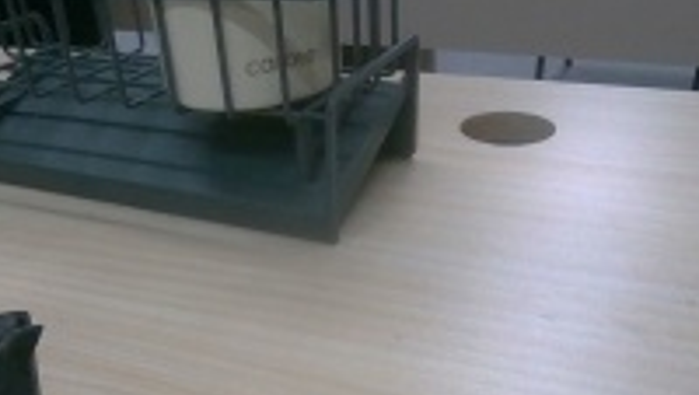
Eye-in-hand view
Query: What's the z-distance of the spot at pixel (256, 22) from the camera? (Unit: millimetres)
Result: Approx. 294 millimetres
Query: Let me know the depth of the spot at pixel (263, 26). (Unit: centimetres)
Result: Approx. 29.5 centimetres
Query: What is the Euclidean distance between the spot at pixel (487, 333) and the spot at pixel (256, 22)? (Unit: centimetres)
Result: Approx. 14.3 centimetres
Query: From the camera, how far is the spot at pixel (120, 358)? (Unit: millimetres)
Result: Approx. 245 millimetres
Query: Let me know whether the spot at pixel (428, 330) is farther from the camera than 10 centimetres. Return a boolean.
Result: True
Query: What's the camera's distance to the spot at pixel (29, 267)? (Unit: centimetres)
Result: Approx. 30.3 centimetres
